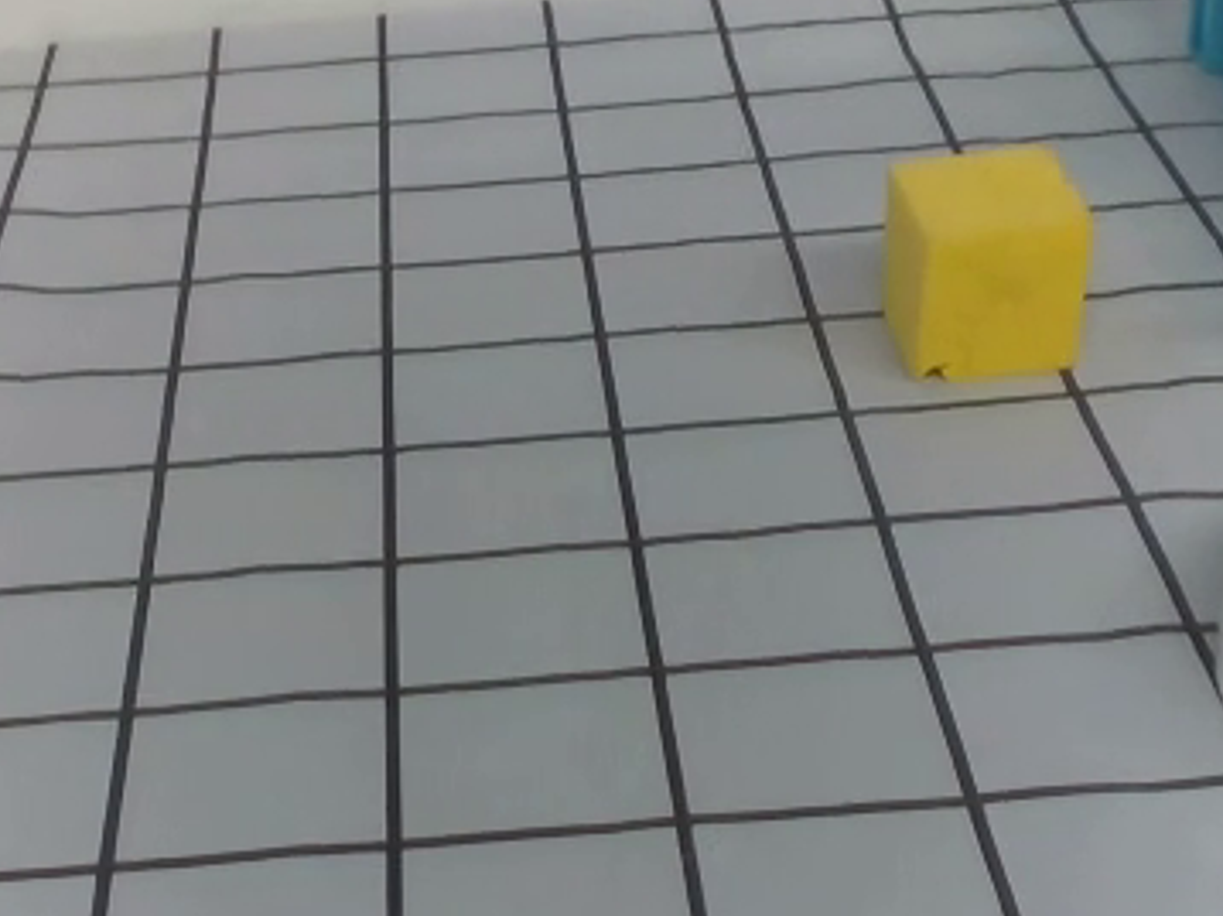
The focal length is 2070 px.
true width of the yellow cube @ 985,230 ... 4cm
